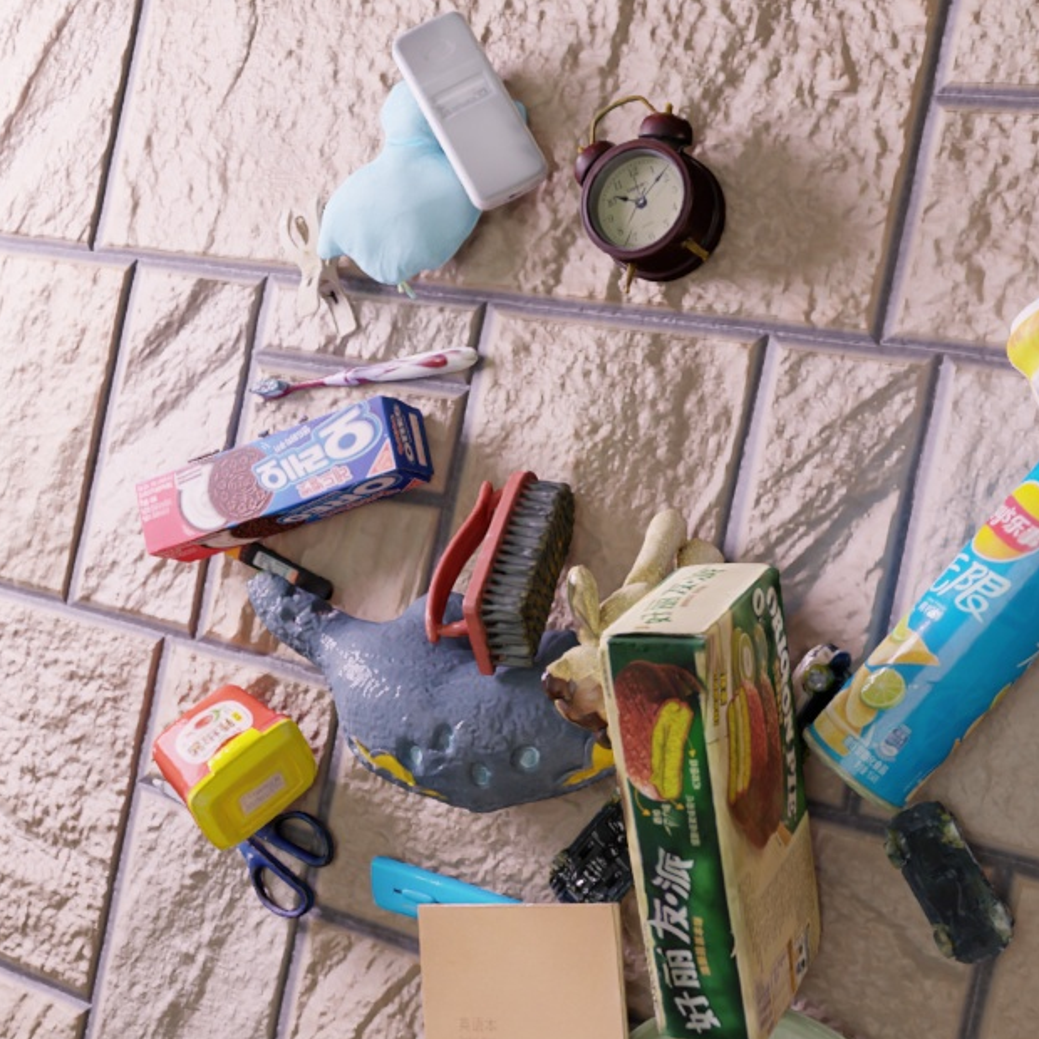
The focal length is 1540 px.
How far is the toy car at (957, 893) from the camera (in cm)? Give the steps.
Edges: (907, 807), (990, 959)
Real size parallel to the image plane ~ 9.5 cm
Apparent size = sqrt((990 - 907)**2 + (959 - 807)**2) = 173 px
Distance from the camera = focal length * real size / apparent size = 1540 * 9.5 / 173 = 84.6 cm
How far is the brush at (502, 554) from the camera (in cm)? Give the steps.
Edges: (543, 479), (479, 672)
Real size parallel to the image plane ~ 12.7 cm
Apparent size = sqrt((543 - 479)**2 + (672 - 479)**2) = 203 px
Distance from the camera = focal length * real size / apparent size = 1540 * 12.7 / 203 = 96.3 cm
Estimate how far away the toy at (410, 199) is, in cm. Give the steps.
Edges: (412, 90), (318, 256)
Real size parallel to the image plane ~ 13.0 cm
Apparent size = sqrt((412 - 318)**2 + (256 - 90)**2) = 191 px
Distance from the camera = focal length * real size / apparent size = 1540 * 13.0 / 191 = 104.8 cm
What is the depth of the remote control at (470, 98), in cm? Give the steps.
Edges: (421, 23), (520, 196)
Real size parallel to the image plane ~ 13.2 cm
Apparent size = sqrt((520 - 421)**2 + (196 - 23)**2) = 199 px
Distance from the camera = focal length * real size / apparent size = 1540 * 13.2 / 199 = 102.2 cm
